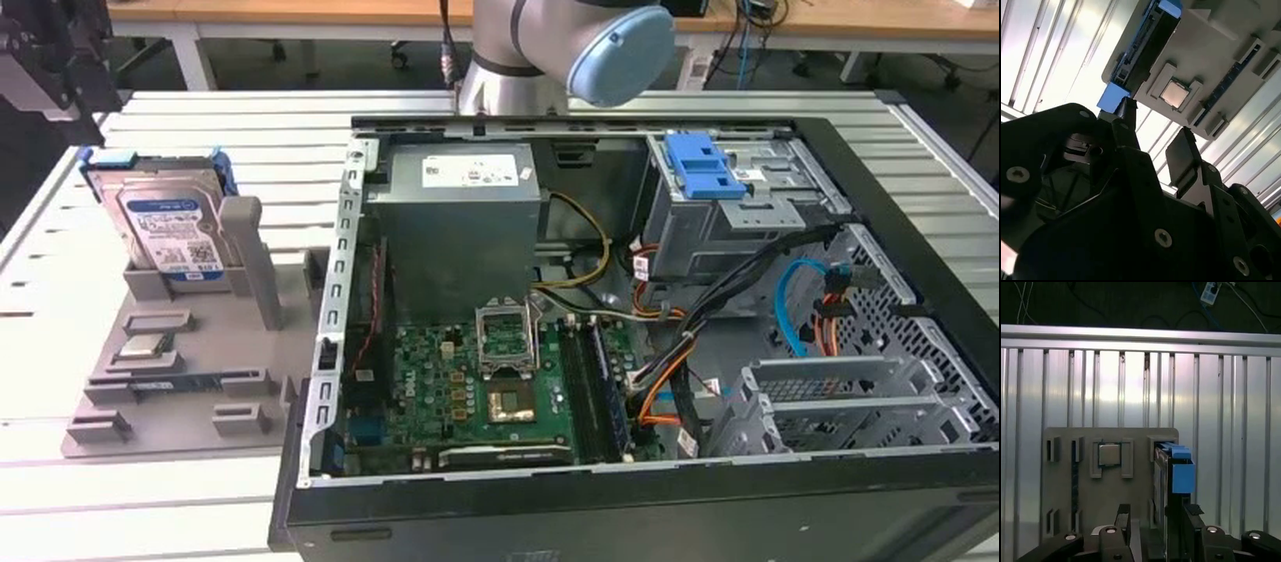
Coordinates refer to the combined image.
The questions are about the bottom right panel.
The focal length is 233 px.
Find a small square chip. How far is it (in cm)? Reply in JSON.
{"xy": [1109, 455], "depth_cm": 34.8}
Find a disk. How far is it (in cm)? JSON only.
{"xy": [1173, 471], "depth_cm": 20.8}
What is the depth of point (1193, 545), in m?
0.114
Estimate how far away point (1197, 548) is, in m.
0.113
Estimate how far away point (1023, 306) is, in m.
1.186
